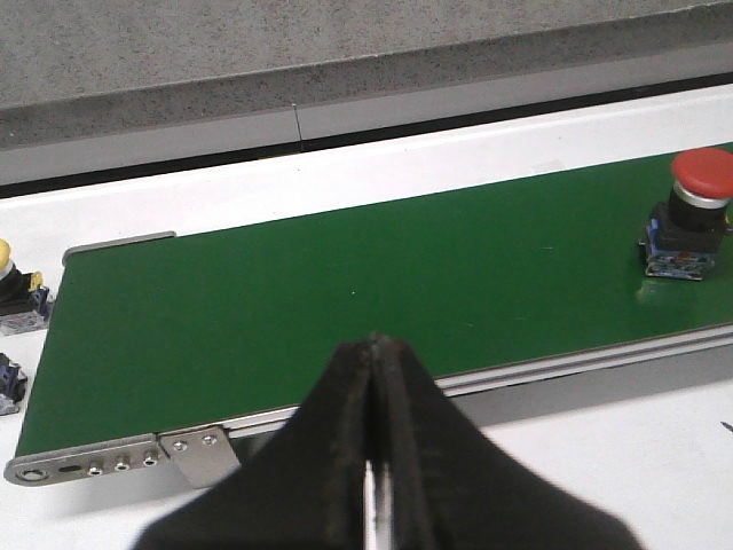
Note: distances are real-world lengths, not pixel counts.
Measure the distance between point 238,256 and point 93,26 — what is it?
356 millimetres

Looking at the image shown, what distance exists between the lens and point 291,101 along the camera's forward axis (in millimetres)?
525

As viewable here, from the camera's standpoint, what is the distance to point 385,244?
0.382 m

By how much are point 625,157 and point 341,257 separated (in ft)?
1.026

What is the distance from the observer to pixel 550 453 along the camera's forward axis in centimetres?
34.5

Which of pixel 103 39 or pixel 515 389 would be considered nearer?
pixel 515 389

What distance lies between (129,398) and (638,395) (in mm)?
312

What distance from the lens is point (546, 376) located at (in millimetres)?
324

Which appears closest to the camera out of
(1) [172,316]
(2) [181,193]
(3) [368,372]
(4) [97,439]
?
(3) [368,372]

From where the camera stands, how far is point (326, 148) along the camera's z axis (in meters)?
0.590

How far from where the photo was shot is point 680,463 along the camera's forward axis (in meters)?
0.334

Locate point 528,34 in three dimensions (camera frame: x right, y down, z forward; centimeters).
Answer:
(14.6, -19.5, 51.4)

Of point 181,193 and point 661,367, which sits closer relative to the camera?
point 661,367

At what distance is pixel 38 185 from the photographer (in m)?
0.558

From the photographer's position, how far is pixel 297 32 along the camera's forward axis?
542 mm

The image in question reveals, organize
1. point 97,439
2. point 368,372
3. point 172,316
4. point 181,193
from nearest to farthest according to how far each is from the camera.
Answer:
point 368,372
point 97,439
point 172,316
point 181,193

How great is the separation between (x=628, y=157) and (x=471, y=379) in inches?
12.78

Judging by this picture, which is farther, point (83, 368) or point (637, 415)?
point (637, 415)

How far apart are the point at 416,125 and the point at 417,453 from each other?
533mm

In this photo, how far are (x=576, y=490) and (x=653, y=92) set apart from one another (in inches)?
17.62

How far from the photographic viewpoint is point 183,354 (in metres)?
0.333

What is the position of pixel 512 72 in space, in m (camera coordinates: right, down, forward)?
(0.140, -0.170, 0.544)

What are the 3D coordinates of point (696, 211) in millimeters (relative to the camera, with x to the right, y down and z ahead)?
(181, -21, 310)
